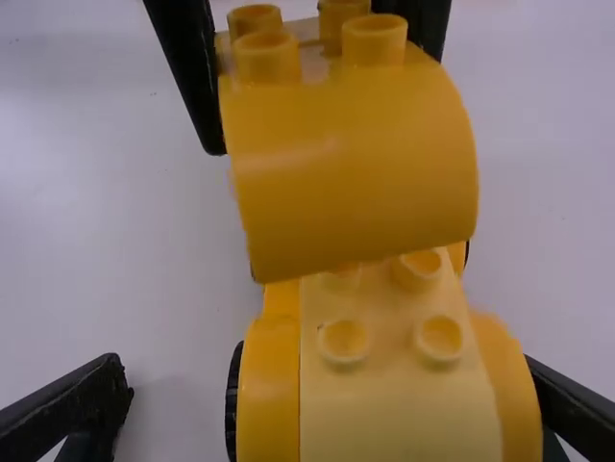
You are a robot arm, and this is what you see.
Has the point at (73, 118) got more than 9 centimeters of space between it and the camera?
yes
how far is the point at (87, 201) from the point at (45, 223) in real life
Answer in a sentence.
Between the point at (45, 223) and the point at (87, 201), the distance is 1.6 centimeters.
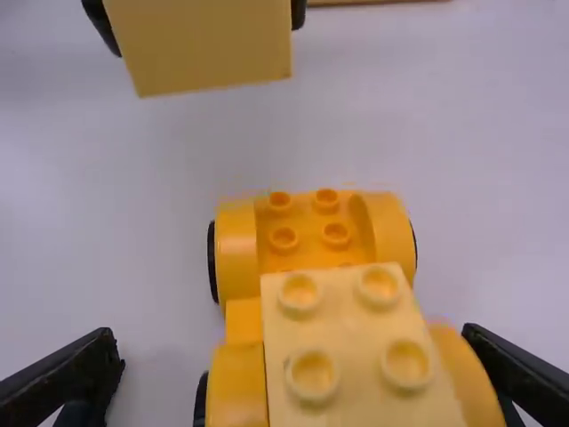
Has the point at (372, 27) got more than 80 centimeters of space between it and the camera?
no
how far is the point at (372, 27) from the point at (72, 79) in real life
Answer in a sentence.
Between the point at (72, 79) and the point at (372, 27), the distance is 25.6 centimeters.
